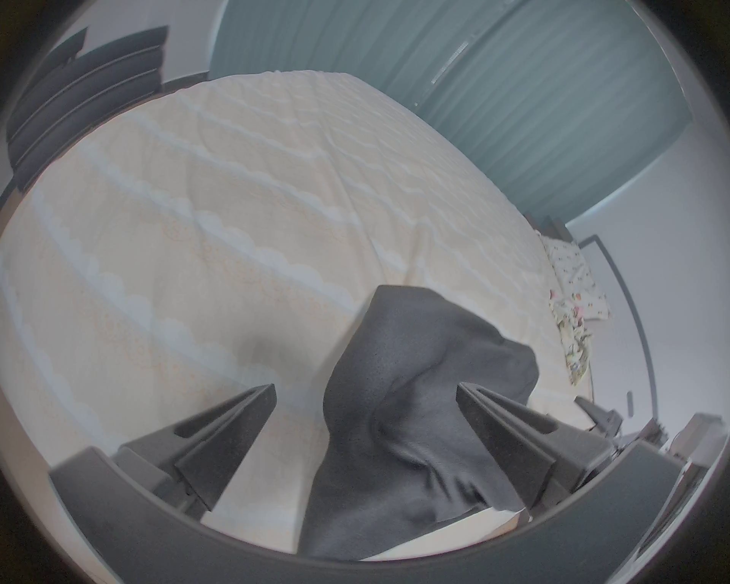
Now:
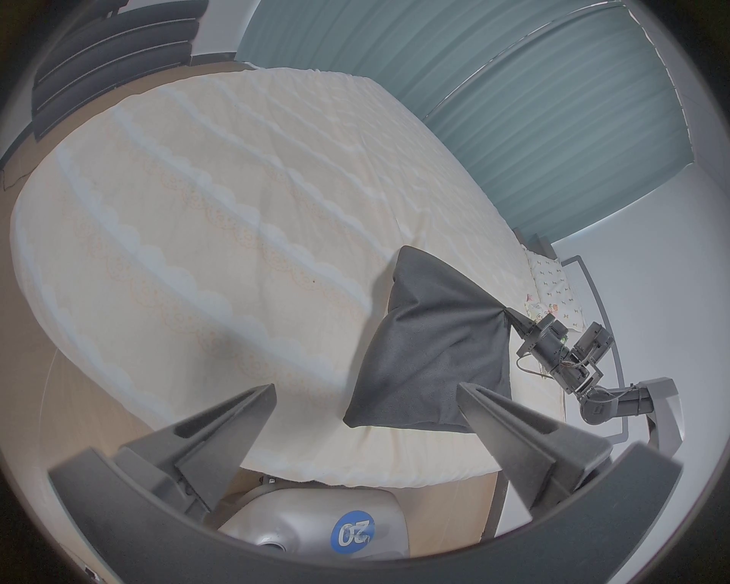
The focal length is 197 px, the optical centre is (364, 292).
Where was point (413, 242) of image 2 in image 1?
[406, 275]
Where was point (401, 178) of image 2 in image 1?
[386, 182]
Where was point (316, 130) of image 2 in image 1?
[259, 141]
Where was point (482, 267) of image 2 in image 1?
[502, 277]
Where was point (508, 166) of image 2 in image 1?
[511, 147]
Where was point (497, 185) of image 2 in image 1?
[501, 169]
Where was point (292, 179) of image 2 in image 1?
[206, 229]
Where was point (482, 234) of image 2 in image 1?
[496, 231]
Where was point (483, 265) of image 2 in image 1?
[502, 273]
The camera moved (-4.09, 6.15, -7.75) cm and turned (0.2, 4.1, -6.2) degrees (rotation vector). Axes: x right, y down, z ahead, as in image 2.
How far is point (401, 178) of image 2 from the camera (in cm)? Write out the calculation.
Same point in image 1: (386, 182)
Lens distortion: too large to triangulate
Depth ≈ 34.0 cm
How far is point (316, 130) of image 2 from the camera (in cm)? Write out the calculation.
Same point in image 1: (259, 141)
Lens distortion: too large to triangulate
Depth ≈ 24.5 cm
